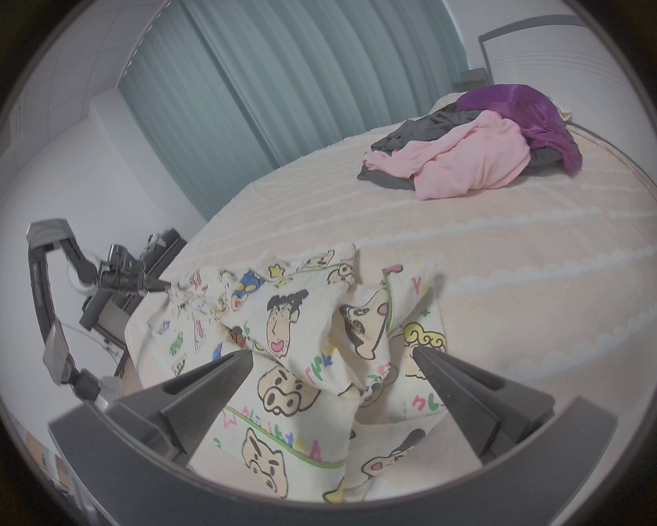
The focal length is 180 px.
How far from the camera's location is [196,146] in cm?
141.4

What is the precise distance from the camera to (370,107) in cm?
102.8

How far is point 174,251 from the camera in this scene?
180.8cm

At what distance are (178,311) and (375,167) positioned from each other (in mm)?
502

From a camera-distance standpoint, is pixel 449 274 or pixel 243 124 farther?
pixel 243 124

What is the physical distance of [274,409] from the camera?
0.287ft

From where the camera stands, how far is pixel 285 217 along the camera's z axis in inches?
15.87

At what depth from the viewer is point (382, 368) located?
0.101m

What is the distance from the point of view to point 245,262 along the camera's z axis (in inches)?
12.94

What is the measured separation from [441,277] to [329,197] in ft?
0.968

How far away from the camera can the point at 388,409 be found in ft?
0.295

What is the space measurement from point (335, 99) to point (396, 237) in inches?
57.11

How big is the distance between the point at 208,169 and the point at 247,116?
0.795 metres

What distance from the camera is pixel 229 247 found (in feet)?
1.477

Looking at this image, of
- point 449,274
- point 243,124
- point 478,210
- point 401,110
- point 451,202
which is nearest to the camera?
point 449,274

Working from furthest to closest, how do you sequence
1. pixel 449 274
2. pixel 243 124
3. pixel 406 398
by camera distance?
pixel 243 124 > pixel 449 274 > pixel 406 398

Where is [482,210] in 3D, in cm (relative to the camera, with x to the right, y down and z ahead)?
(19.1, -6.4, 17.0)

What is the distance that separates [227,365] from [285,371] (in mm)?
61

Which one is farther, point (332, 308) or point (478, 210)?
point (478, 210)

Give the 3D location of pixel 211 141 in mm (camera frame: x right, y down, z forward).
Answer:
(-1172, -1226, 1364)

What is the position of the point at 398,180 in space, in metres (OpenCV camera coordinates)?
(0.124, -0.142, 0.278)

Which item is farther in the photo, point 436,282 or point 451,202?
point 451,202

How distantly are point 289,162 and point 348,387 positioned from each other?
68.46 inches
